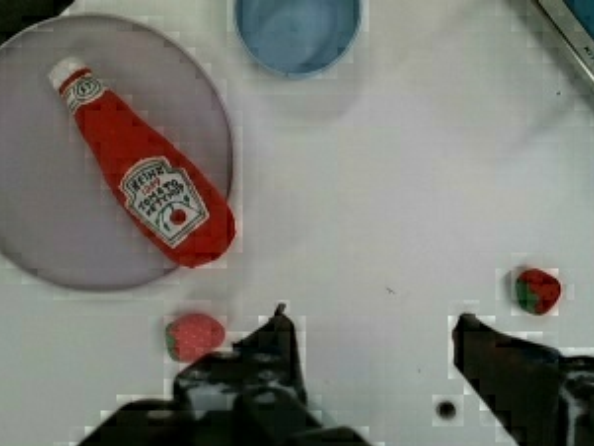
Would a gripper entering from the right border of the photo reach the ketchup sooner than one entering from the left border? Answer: No.
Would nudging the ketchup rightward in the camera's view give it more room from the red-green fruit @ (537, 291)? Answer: No.
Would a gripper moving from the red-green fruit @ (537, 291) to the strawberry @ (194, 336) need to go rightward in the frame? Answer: No.
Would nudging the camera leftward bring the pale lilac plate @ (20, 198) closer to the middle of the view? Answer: Yes.
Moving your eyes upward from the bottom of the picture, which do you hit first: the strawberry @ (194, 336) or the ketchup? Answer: The strawberry.
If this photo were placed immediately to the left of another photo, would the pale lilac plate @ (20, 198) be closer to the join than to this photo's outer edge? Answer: No.
